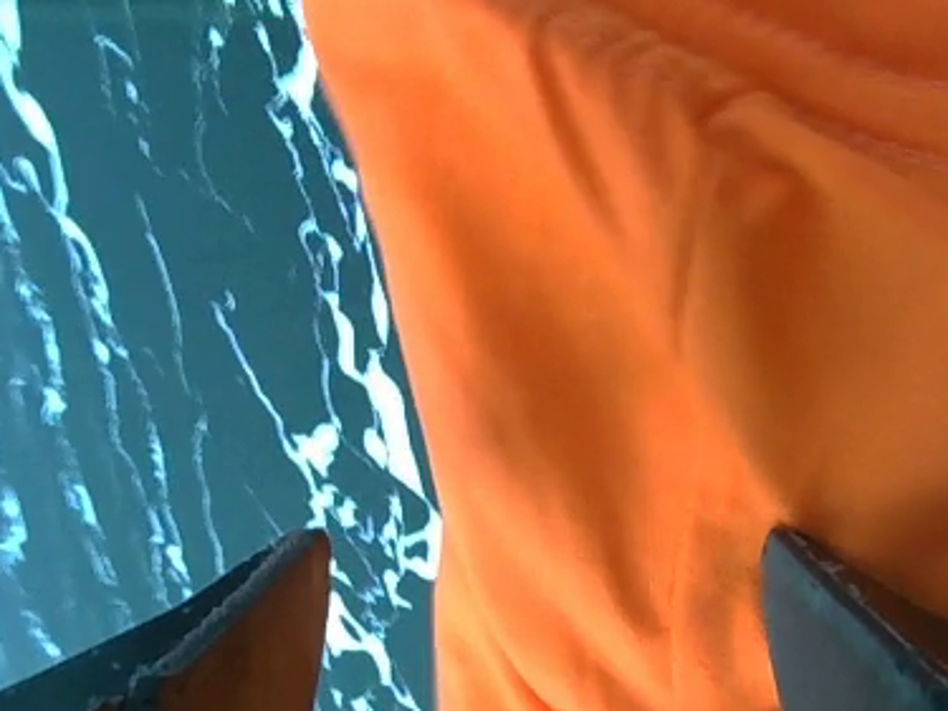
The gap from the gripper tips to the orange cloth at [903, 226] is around 0.07 meters.
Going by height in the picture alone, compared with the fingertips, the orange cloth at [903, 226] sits higher.
